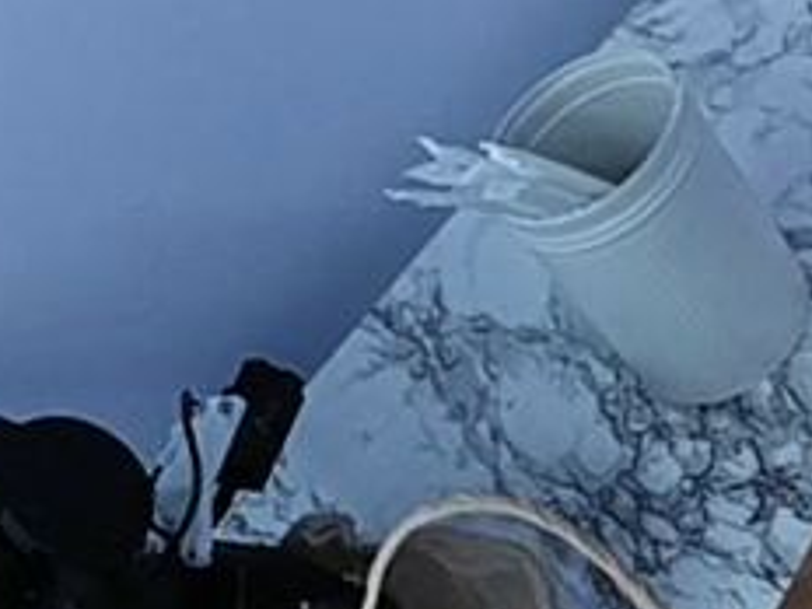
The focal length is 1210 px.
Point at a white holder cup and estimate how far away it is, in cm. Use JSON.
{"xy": [677, 264], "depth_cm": 54.5}
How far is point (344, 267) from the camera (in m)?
0.85
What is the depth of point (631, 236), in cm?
52.7
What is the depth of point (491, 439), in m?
0.69
